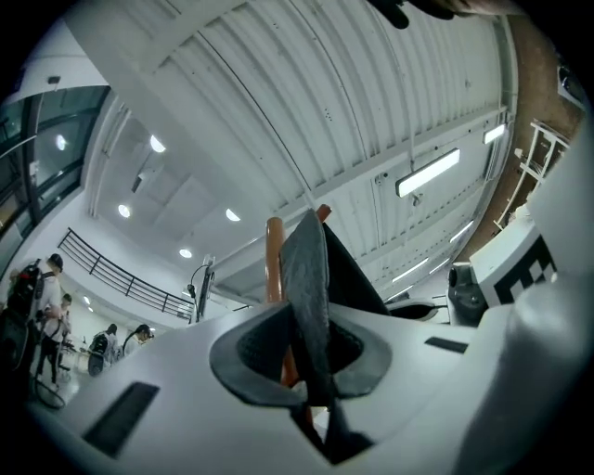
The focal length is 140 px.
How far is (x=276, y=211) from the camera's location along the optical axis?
5.294ft

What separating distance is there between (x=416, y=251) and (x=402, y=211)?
2.05 metres

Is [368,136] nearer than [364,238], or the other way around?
[368,136]

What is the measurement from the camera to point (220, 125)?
34.67 inches

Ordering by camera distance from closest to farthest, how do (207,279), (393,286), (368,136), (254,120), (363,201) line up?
(207,279) < (254,120) < (368,136) < (363,201) < (393,286)

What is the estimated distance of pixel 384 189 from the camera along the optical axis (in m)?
1.71

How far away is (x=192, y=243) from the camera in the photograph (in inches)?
74.69

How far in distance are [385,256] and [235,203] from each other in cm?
317.3

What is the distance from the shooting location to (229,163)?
41.75 inches

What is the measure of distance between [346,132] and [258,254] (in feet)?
4.58

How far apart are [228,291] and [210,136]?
1.17 meters

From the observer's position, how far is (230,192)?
3.771ft

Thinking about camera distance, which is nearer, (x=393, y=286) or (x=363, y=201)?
(x=363, y=201)

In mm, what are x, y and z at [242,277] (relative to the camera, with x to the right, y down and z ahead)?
(-240, 185, 582)

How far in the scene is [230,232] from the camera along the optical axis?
1826mm

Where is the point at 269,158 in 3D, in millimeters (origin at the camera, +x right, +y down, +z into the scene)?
(-256, -726, 1192)

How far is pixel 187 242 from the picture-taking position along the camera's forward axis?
1.87 metres
